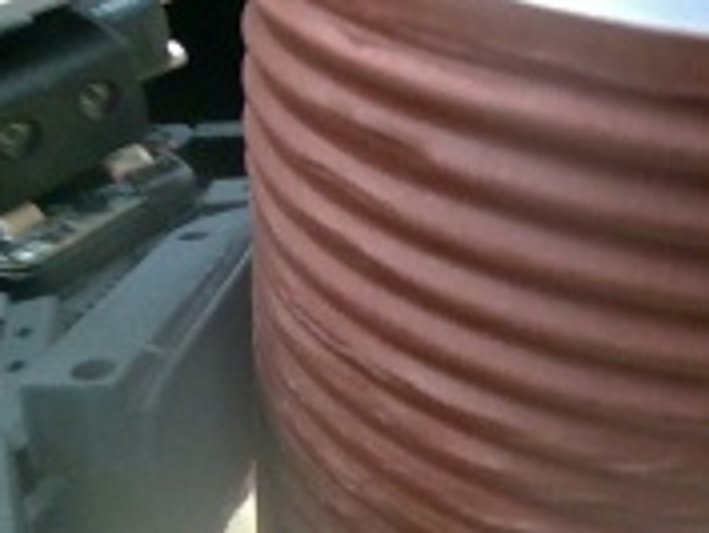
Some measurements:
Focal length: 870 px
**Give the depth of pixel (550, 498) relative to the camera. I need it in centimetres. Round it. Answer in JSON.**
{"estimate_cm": 6}

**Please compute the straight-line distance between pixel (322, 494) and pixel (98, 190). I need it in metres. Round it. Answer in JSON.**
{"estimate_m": 0.15}

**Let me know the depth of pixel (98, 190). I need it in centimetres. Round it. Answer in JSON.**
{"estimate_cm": 21}

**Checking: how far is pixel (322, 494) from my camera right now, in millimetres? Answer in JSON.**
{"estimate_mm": 73}

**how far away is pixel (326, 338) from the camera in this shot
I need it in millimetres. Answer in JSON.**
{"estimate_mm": 66}

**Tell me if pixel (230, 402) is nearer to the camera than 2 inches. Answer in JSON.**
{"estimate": false}

